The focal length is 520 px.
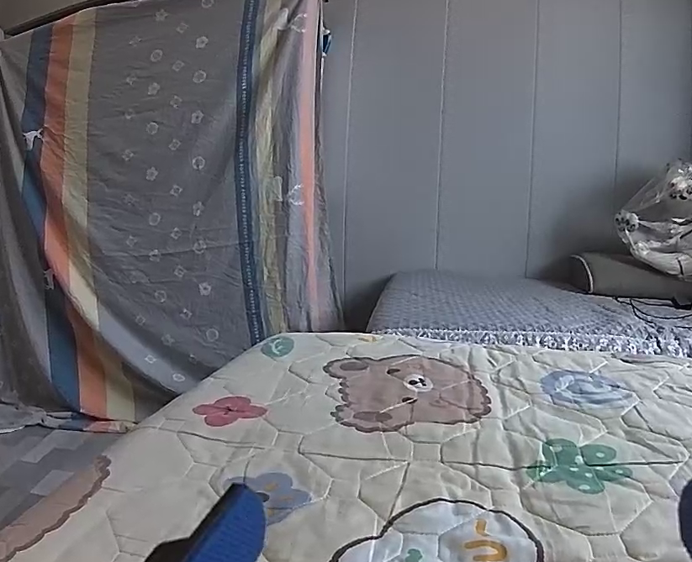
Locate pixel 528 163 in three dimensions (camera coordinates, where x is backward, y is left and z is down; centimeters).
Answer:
(-211.2, -76.8, -52.7)

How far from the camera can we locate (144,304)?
183.4 cm

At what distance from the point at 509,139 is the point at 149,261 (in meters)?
1.54

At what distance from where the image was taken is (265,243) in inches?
69.12

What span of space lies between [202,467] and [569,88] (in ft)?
7.17

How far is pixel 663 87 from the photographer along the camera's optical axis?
6.430ft

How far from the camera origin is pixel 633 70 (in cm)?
197.2

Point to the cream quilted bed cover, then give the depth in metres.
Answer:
(453, 441), 0.473 metres

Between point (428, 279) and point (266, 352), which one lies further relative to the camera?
point (428, 279)

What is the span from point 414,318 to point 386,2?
149.3 cm

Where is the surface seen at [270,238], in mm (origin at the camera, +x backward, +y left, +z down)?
(-1751, 260, -144)

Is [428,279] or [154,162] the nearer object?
[154,162]

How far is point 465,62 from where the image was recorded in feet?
6.80

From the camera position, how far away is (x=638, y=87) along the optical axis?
6.498 ft

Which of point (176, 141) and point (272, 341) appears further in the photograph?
point (176, 141)

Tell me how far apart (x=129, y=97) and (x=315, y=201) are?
32.80 inches

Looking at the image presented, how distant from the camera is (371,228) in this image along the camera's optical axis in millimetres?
2234

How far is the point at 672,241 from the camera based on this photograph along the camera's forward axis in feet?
5.95
